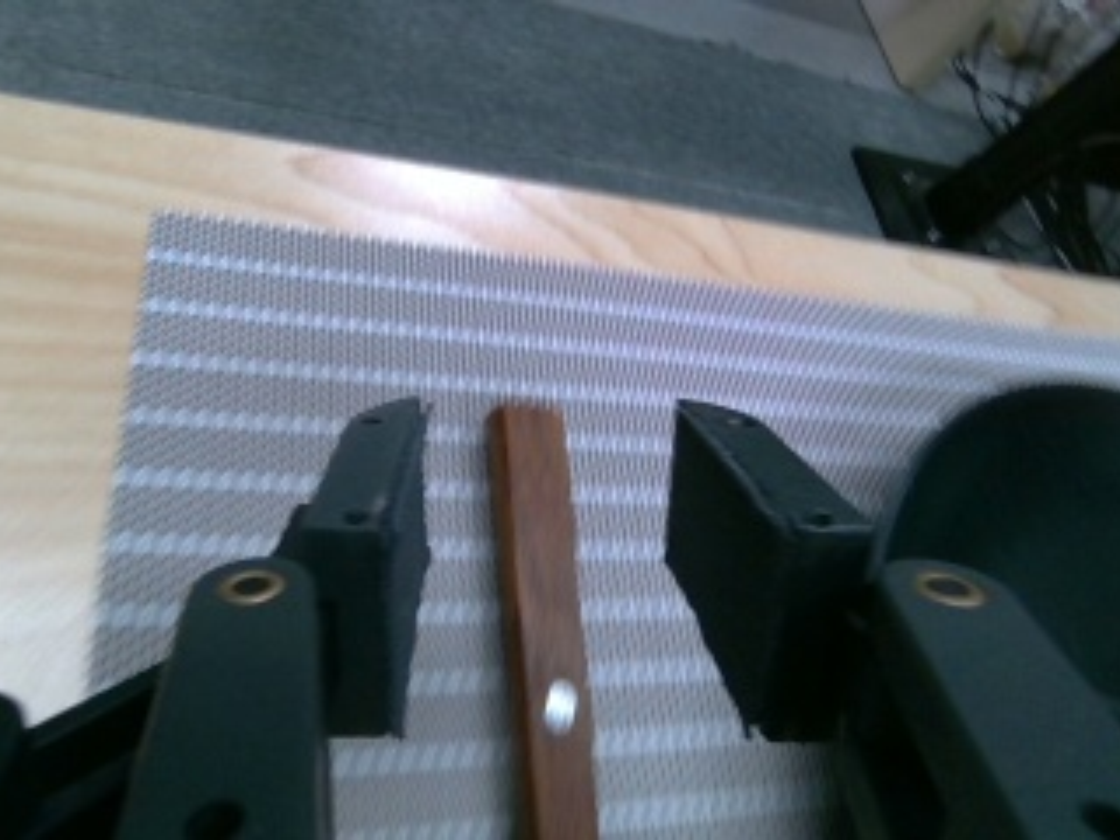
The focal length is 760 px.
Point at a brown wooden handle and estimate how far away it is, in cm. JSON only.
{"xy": [530, 516], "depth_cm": 15.5}
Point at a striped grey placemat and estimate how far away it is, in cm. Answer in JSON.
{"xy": [306, 323], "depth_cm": 16.8}
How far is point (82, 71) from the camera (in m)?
1.012
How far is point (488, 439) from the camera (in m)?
0.168
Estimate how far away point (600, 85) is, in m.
1.351
